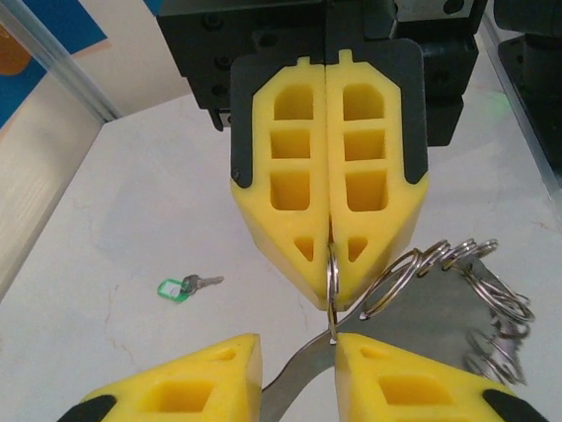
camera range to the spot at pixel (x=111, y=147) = 28.9 inches
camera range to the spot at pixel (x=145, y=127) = 28.5 inches
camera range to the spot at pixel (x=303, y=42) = 4.4 inches
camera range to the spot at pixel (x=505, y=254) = 12.1 inches
